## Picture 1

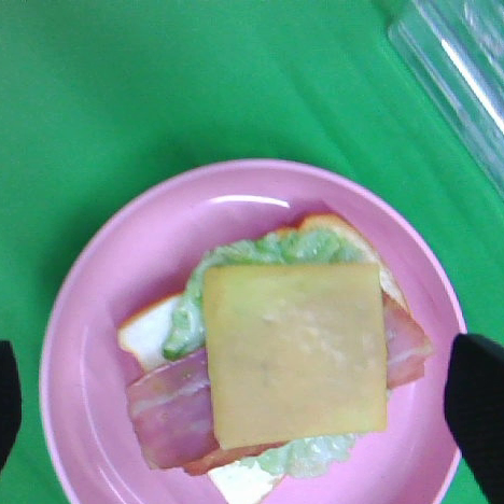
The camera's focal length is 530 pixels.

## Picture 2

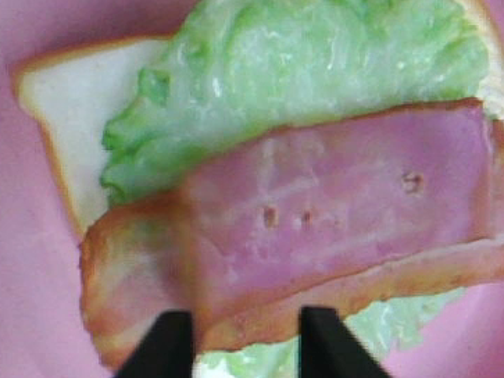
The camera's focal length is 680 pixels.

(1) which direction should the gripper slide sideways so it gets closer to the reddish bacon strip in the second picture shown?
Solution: right
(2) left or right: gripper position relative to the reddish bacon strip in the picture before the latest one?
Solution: right
